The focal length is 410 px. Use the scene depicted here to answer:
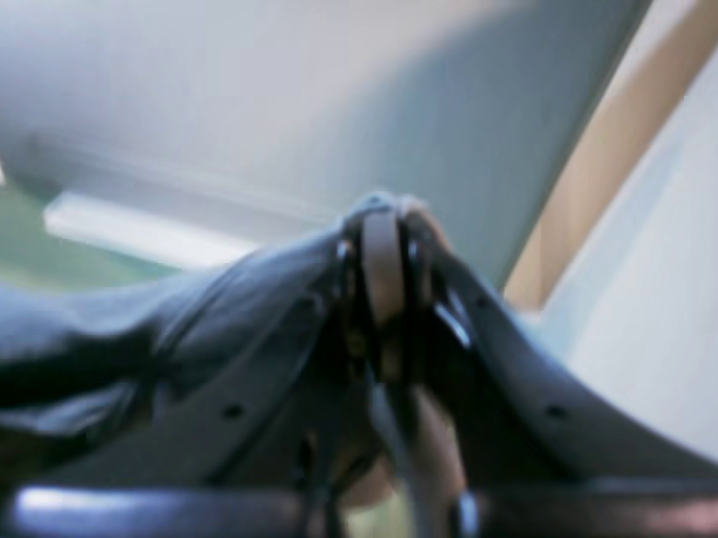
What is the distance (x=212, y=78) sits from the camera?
0.39 meters

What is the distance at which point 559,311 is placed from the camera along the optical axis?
48.9 cm

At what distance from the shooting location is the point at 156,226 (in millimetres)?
588

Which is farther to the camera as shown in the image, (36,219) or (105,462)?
(36,219)

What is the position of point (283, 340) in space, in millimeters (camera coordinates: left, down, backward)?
(13, 13, -76)

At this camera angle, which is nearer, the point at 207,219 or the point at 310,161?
the point at 310,161

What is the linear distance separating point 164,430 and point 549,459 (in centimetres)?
5.0

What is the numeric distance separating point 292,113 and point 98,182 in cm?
31.9

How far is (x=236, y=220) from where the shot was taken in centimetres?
53.6

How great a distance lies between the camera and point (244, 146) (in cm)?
44.1

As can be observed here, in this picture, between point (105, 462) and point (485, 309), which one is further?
point (485, 309)

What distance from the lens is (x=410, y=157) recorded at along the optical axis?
39.0cm

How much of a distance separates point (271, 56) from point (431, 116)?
0.15 m

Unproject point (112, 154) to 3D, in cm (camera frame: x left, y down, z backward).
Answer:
(28.8, -13.5, -51.1)

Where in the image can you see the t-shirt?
(69, 336)

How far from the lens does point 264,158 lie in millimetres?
447

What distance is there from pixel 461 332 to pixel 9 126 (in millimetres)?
654

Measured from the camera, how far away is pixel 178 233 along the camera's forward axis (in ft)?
1.92
